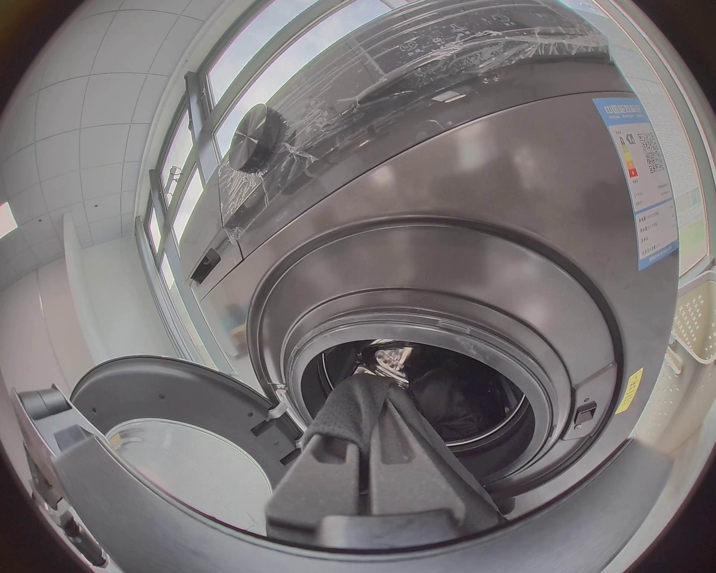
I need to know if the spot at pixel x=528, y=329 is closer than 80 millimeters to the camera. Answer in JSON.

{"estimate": false}

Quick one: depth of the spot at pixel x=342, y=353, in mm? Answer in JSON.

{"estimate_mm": 520}

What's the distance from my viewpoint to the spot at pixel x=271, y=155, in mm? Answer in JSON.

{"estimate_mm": 125}

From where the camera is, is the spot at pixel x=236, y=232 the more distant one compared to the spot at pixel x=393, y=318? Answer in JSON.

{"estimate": true}

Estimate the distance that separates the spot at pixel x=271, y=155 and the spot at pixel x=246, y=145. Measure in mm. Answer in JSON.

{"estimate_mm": 26}

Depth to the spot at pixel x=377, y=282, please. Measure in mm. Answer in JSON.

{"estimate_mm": 145}

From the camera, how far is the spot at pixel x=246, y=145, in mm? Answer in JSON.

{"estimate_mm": 121}

